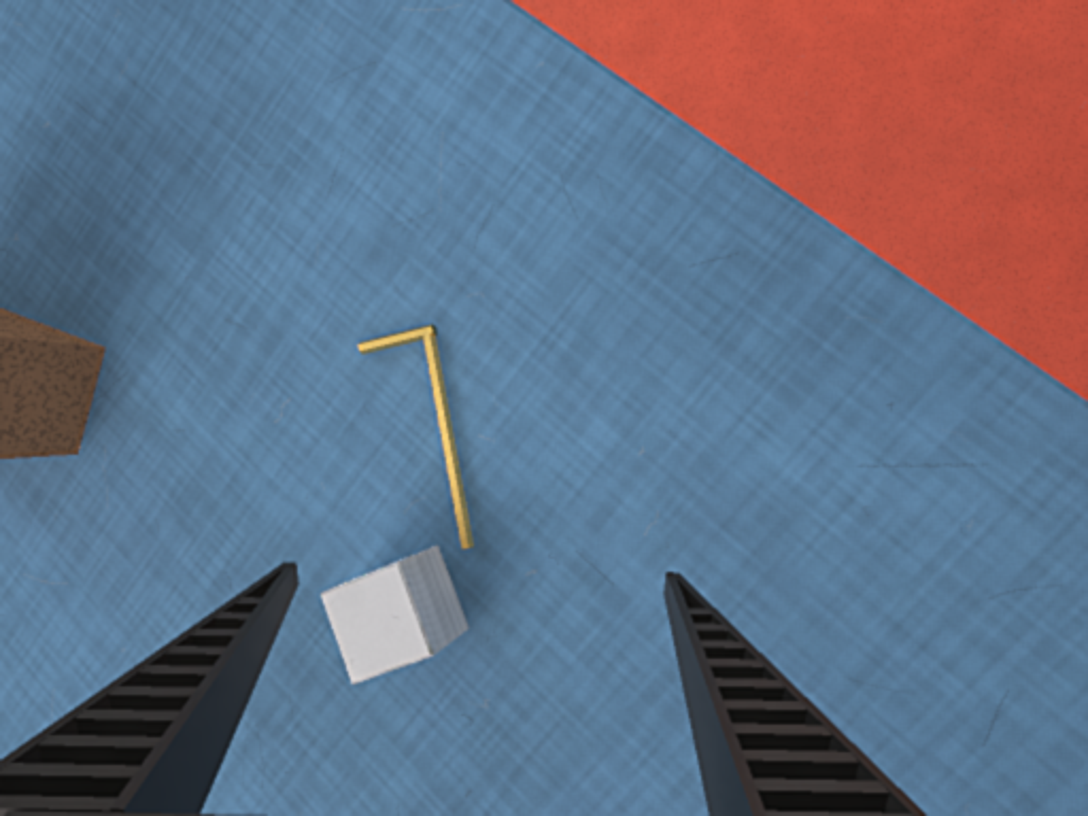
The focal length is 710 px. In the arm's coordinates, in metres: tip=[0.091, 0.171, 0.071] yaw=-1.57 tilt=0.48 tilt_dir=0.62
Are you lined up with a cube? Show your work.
Cube: at (396, 615)
Where the gripper would land: (552, 534)
Offset right in the image ≈ -0.036 m
Offset up in the image ≈ -0.020 m
Image right, in the arm's axes = (cos(yaw), sin(yaw)) = (cos(-1.57), sin(-1.57)) = (0.001, -1.000)
Image up, in the arm's axes = (-sin(yaw), cos(yaw)) = (1.000, 0.001)
Move = offset right × image right + offset up × image up = -0.036 × (0.001, -1.000) + (-0.020) × (1.000, 0.001) = (-0.020, 0.036) m
Target = tip + move = (0.091, 0.171) + (-0.020, 0.036) = (0.071, 0.207) m
Distance to move = √((-0.020)² + 0.036²) = 0.041 m
Lined up (within 0.02 m)? 0.041 ≥ 0.02, so no
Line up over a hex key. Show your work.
Hex key: at (440, 409)
Where the gripper would land: (552, 534)
Offset right in the image ≈ -0.035 m
Offset up in the image ≈ 0.036 m
Image right, in the arm's axes = (cos(yaw), sin(yaw)) = (cos(-1.57), sin(-1.57)) = (0.001, -1.000)
Image up, in the arm's axes = (-sin(yaw), cos(yaw)) = (1.000, 0.001)
Move = offset right × image right + offset up × image up = -0.035 × (0.001, -1.000) + 0.036 × (1.000, 0.001) = (0.036, 0.035) m
Target = tip + move = (0.091, 0.171) + (0.036, 0.035) = (0.127, 0.206) m
Distance to move = √(0.036² + 0.035²) = 0.050 m
Lined up already (within 0.02 m)? 0.050 ≥ 0.02, so no
